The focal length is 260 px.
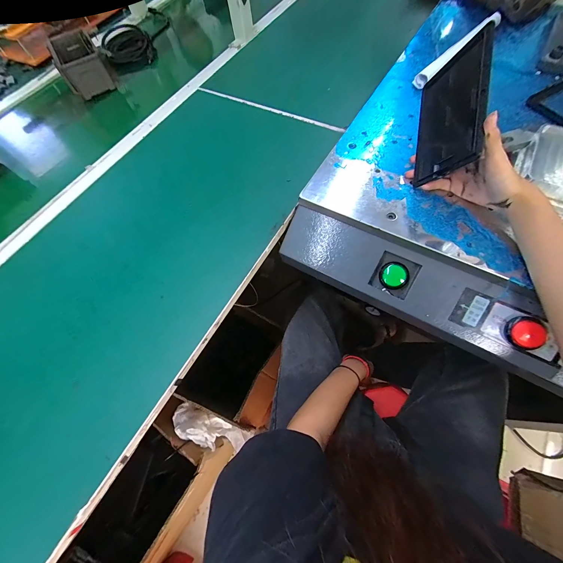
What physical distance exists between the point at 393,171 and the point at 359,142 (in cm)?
9.2

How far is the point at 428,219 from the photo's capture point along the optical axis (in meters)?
0.390

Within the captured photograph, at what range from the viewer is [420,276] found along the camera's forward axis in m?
0.398

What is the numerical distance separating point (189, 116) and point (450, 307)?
2.183 ft

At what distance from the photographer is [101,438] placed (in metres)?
0.488

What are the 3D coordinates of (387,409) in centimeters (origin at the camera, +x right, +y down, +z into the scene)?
(22.4, 27.0, 54.9)

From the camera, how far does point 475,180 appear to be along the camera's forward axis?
0.369m

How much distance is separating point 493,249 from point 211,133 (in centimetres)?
58.0

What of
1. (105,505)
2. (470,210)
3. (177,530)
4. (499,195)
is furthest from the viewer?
(105,505)

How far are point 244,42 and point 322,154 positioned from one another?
52.5 cm

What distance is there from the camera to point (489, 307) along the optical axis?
1.186 ft

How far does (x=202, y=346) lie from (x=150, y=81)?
0.947m

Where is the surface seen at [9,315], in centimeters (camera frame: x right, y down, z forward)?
(-47.6, 6.0, 45.6)

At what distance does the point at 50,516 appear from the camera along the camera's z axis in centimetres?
41.6

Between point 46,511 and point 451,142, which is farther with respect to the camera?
point 46,511

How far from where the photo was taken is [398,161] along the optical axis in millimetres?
444

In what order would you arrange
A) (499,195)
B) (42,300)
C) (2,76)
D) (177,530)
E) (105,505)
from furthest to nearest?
(2,76), (105,505), (177,530), (42,300), (499,195)

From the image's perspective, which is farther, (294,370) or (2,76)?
(2,76)

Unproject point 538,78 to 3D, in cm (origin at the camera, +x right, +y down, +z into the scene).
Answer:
(47.1, -37.2, 47.8)

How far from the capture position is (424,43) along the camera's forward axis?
0.602 meters

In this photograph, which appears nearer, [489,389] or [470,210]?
[470,210]

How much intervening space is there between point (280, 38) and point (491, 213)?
835 mm

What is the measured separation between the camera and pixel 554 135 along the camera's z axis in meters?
0.394
